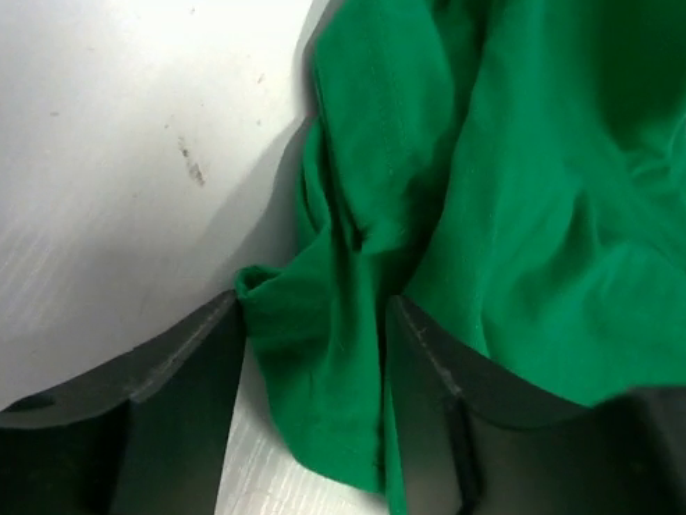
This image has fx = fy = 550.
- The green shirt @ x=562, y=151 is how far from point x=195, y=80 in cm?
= 12.9
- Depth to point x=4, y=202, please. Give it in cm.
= 10.3
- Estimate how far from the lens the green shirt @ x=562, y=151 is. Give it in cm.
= 19.2
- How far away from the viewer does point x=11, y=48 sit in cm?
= 10.1
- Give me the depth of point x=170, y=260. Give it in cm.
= 13.1
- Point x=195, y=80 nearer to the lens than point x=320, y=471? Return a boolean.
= true
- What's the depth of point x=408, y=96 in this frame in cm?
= 15.4
